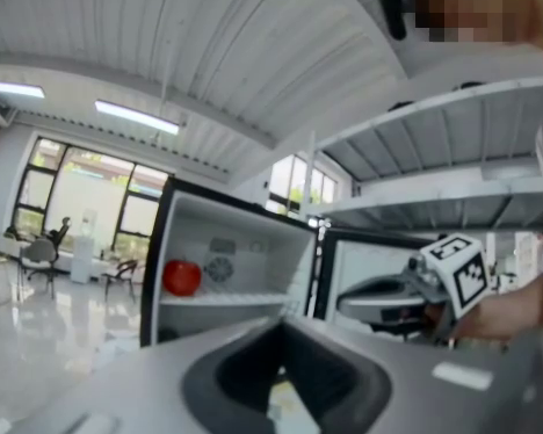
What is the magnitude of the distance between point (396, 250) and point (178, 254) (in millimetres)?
606

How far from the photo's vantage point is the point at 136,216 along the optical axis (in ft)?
9.969

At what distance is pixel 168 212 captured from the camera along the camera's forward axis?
0.280 m

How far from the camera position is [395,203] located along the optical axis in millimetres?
596

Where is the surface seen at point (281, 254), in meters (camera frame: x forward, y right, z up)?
(0.571, 0.033, -0.126)

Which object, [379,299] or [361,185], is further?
[361,185]

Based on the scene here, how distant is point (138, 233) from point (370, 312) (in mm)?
3988

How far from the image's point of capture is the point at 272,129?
2.447m

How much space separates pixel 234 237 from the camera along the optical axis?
56.5 cm

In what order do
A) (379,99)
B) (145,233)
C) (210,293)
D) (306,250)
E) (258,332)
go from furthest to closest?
(145,233), (379,99), (306,250), (210,293), (258,332)

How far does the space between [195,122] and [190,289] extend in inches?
112.37

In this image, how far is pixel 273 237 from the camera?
61.0cm

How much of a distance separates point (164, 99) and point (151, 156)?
1.880 m

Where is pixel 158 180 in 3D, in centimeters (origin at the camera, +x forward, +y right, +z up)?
(336.6, -239.9, 80.3)

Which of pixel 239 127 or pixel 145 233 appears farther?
pixel 145 233

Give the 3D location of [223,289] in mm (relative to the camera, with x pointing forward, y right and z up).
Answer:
(463, -138, -204)

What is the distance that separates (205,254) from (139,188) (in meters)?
3.711

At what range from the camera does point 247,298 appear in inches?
15.16

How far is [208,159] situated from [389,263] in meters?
3.861

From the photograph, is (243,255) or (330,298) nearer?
(330,298)

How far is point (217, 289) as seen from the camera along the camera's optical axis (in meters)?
0.454

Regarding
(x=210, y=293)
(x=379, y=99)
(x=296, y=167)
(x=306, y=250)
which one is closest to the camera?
(x=210, y=293)

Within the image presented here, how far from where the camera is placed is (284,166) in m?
4.239
